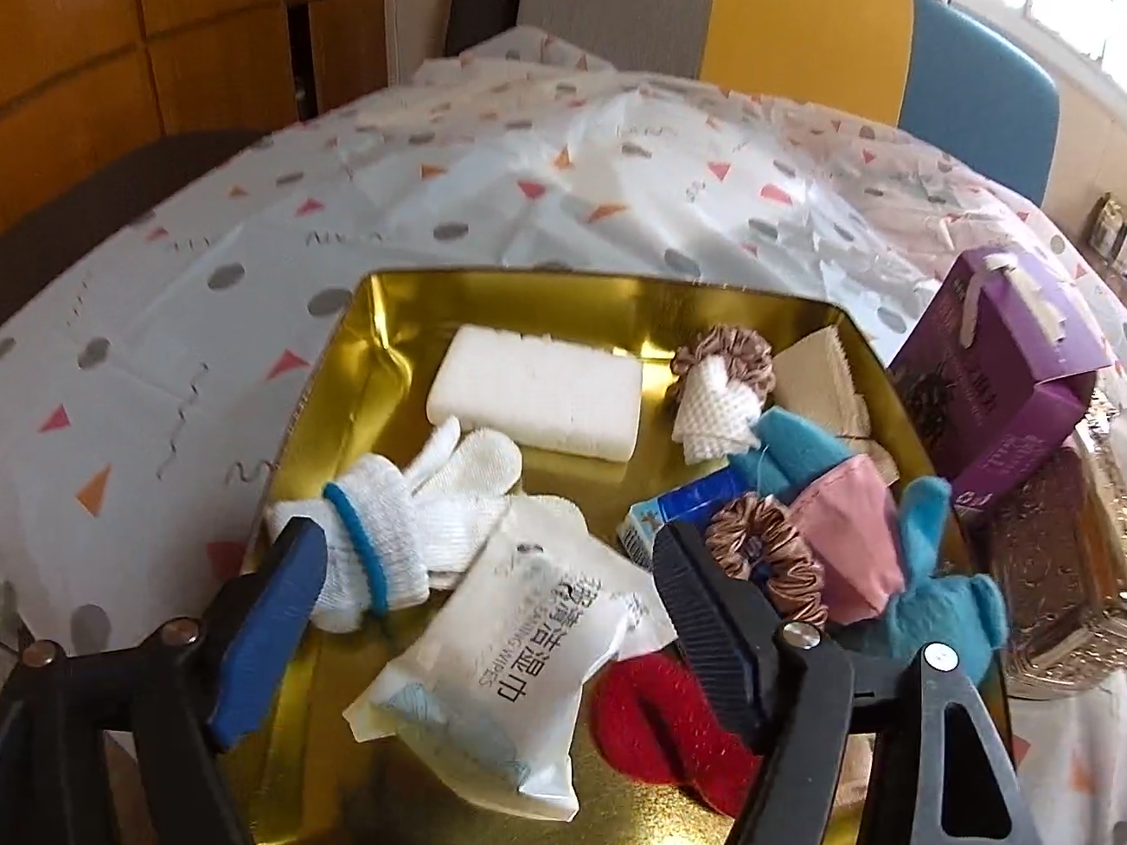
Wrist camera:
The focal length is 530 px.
Which side border of the image, left or right, has less space between it and the gold tray at (355,339)?
A. left
B. right
Answer:
A. left
A rangefinder aimed at the white sponge accidentally measured the white wipes pack instead. Is the resulting reading for the white sponge too low or too high?
A. too high
B. too low
Answer:
B. too low
If the image is read out row by row starting from the top, is the white sponge reached after the white wipes pack?
A. yes
B. no
Answer:
B. no
Does the white sponge fail to be nearer the lens than the white wipes pack?
A. no
B. yes
Answer:
B. yes
